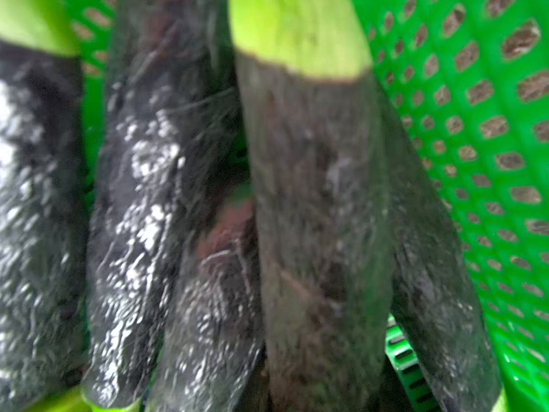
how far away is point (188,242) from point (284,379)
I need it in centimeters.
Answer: 4.3 cm
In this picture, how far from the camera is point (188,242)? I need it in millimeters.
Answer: 86 mm
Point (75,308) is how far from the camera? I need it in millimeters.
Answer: 112 mm
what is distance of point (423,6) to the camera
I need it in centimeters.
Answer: 8.0 cm
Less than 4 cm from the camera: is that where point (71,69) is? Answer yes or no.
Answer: no
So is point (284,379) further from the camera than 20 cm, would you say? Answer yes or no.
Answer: no
